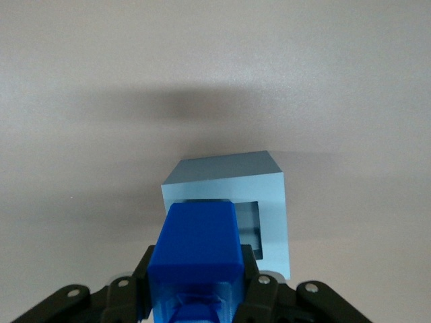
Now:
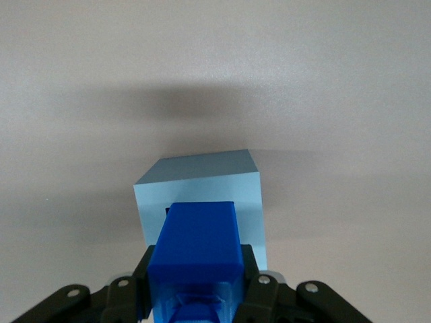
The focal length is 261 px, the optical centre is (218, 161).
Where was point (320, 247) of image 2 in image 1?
[337, 248]
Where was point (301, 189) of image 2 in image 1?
[319, 190]
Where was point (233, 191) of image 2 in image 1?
[257, 191]
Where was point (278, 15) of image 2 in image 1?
[300, 20]
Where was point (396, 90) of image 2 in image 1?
[417, 93]
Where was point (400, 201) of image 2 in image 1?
[419, 204]
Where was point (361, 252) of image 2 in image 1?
[378, 253]
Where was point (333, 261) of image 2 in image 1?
[349, 262]
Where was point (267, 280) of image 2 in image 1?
on the gripper
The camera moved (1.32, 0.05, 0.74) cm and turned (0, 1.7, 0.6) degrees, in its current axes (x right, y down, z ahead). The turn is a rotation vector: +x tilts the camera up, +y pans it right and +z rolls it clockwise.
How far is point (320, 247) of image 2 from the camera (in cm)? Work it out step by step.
In image 1: (337, 248)
Lens distortion: small
Without the rotation = (337, 248) rotated by (0, -1.7, -0.6) degrees = (329, 246)
Disparity in x = 329 − 320 = 9 px, too small to triangulate
Estimated depth ≈ 28.9 cm
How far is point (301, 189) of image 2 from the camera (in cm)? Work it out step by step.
In image 1: (319, 190)
Lens distortion: small
Without the rotation = (319, 190) rotated by (0, -1.7, -0.6) degrees = (310, 189)
Disparity in x = 310 − 301 = 9 px, too small to triangulate
Estimated depth ≈ 27.3 cm
